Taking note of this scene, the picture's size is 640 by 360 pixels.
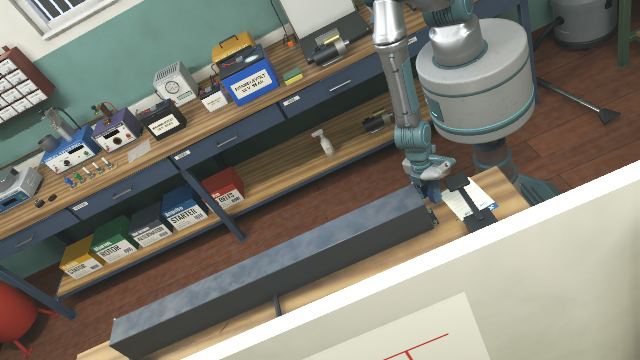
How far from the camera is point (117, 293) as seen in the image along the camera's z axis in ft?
9.690

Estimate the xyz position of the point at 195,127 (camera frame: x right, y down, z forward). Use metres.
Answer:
(-0.647, -0.273, 2.296)

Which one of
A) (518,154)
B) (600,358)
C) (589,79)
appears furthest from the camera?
(589,79)

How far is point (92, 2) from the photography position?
2.385m

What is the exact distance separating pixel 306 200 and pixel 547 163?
4.541ft

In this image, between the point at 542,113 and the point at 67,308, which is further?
the point at 67,308

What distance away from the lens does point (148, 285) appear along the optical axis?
113.37 inches

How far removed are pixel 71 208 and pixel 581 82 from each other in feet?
9.640

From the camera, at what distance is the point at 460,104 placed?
1369mm

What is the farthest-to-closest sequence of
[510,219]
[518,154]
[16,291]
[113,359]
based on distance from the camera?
[16,291], [518,154], [113,359], [510,219]

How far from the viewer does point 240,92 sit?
2.200 metres

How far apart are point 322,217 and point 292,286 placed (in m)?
1.377

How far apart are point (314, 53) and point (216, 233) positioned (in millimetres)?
1435

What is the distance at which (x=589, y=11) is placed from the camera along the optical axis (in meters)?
2.498

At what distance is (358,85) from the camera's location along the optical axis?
2.944 meters

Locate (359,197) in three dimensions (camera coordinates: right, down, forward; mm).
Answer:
(236, 105, 2639)

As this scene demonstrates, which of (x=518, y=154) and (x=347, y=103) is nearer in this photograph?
(x=518, y=154)

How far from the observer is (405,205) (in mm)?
1195

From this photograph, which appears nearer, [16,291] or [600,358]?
[600,358]

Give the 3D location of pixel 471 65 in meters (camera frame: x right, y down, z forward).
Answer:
(0.458, -0.346, 1.336)

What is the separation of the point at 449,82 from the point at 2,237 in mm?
2452

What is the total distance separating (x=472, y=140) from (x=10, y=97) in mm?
2432

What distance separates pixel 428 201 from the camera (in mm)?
1323
